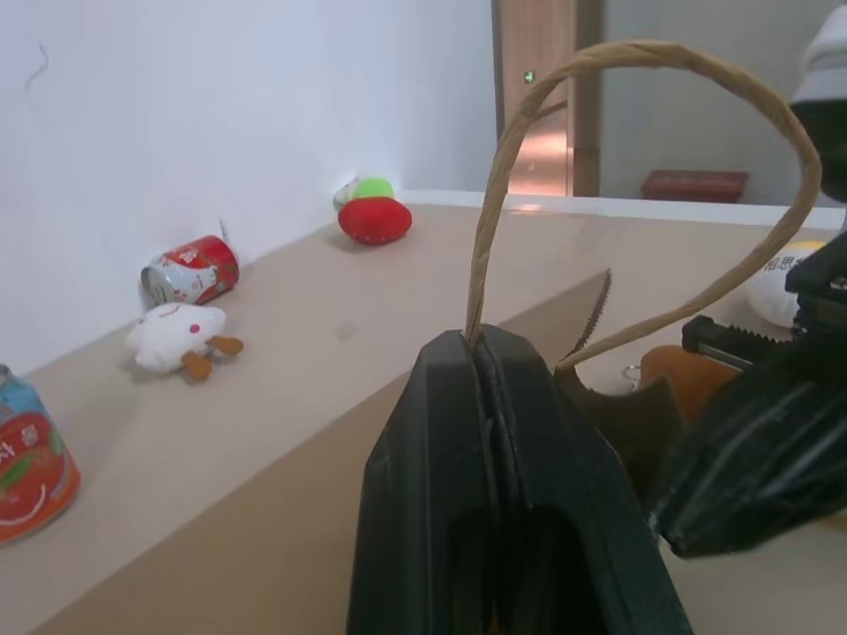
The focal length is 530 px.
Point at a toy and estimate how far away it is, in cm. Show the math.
Location: (175, 336)
Endpoints: (129, 335), (240, 347)
Size in the image = sqrt((240 - 129)^2 + (347 - 335)^2) = 112 px
True size ≈ 9.5 cm
Distance from the camera = focal length * true size / size in the image = 530 * 9.5 / 112 = 45.0 cm
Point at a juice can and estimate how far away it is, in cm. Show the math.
Location: (195, 271)
Endpoints: (150, 295), (234, 253)
Size in the image = sqrt((234 - 150)^2 + (295 - 253)^2) = 94 px
True size ≈ 10.2 cm
Distance from the camera = focal length * true size / size in the image = 530 * 10.2 / 94 = 57.5 cm
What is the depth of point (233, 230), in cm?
66.6
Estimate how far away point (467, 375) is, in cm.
7.4
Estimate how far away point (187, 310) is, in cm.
45.6
